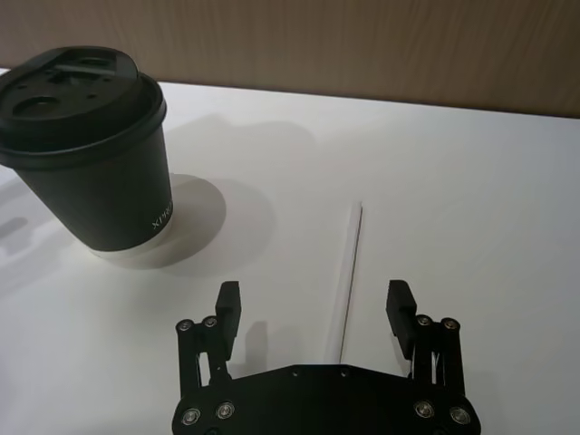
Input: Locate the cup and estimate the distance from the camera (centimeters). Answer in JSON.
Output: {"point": [91, 154], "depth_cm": 16.4}
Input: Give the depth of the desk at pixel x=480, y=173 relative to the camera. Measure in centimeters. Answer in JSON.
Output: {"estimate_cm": 30.9}
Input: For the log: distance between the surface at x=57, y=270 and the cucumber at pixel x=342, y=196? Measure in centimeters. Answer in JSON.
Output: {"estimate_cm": null}
